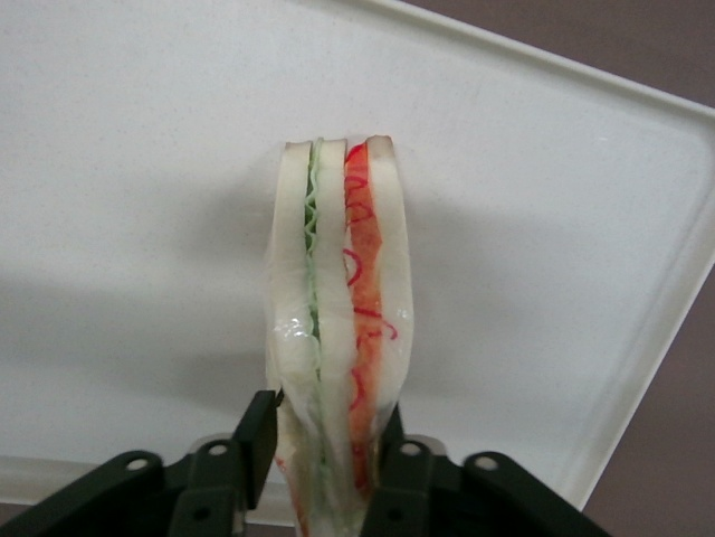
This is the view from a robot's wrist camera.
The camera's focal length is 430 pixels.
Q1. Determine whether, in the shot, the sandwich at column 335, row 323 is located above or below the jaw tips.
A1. above

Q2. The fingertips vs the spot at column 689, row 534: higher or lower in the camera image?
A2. higher

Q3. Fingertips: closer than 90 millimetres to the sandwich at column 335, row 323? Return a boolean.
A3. true

